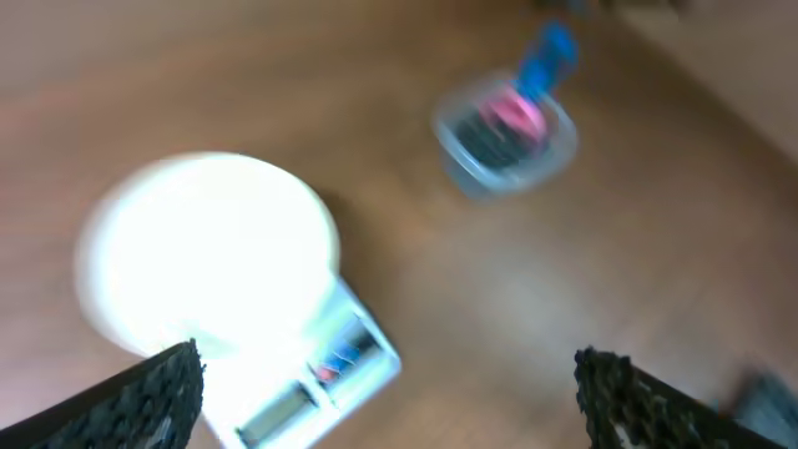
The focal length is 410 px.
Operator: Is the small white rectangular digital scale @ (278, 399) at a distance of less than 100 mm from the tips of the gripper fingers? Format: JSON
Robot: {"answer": false}
